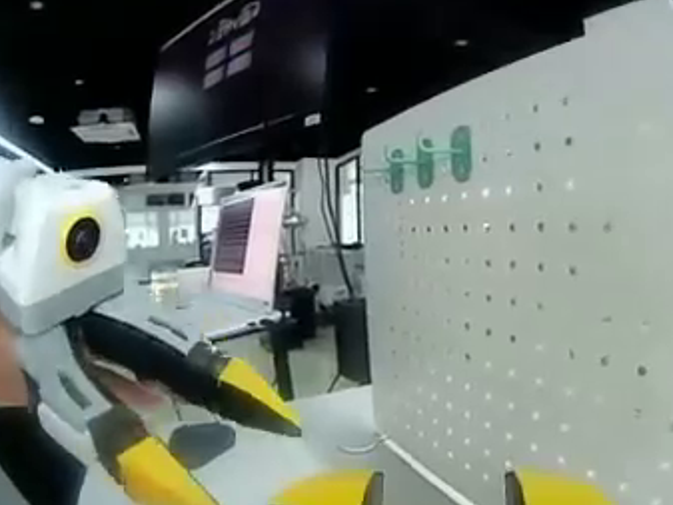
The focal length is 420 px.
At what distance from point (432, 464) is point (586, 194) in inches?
12.06

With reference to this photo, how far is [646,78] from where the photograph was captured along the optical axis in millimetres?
159

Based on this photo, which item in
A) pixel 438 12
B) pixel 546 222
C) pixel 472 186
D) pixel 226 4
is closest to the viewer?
pixel 546 222

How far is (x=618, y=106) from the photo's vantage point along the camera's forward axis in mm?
178

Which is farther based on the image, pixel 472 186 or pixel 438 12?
pixel 438 12

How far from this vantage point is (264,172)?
0.889 meters

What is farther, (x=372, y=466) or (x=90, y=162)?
(x=90, y=162)

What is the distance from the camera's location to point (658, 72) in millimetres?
151

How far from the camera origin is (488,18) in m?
2.772

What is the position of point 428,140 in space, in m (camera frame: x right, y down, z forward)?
(0.077, -0.098, 0.352)

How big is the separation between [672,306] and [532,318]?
10.1 cm

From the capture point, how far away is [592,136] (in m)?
0.197

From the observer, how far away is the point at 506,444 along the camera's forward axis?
0.276 meters

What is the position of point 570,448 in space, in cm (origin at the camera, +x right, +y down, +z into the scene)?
(14.3, 12.6, 21.8)

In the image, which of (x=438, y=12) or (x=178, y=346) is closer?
(x=178, y=346)

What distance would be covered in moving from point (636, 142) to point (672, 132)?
2.2 centimetres

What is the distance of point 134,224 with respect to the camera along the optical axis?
5412 millimetres

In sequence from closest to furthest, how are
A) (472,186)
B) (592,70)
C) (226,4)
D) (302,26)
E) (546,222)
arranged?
(592,70) → (546,222) → (472,186) → (302,26) → (226,4)

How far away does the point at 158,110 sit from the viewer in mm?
942

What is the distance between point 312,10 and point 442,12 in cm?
271.0

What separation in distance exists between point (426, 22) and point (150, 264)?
448.9 cm

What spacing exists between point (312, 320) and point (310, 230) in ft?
3.945

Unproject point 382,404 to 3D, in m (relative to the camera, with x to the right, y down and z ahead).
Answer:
(0.050, 0.179, 0.476)
